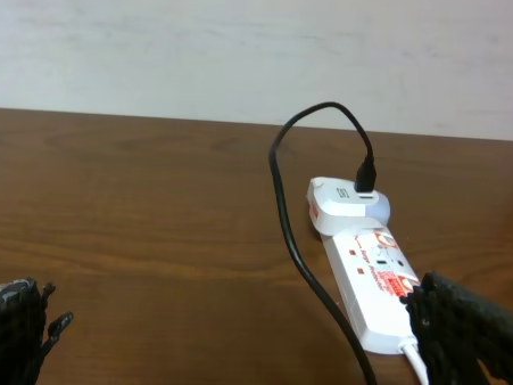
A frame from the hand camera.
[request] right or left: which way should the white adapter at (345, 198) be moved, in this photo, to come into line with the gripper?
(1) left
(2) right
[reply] (1)
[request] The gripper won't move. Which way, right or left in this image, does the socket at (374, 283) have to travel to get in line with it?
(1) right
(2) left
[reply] (2)
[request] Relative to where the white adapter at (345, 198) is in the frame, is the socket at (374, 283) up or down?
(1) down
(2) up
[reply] (1)
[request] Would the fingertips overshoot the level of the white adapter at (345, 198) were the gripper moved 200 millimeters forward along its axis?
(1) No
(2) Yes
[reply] (1)
